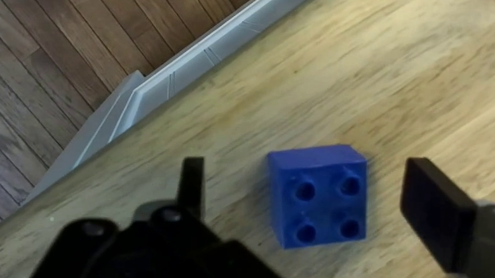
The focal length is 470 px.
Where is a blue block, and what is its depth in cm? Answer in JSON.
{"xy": [318, 204], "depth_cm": 15.9}
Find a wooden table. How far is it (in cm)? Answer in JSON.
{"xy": [446, 82], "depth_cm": 17.9}
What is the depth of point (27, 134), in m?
1.082
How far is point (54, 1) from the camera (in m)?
1.011
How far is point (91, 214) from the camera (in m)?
0.176
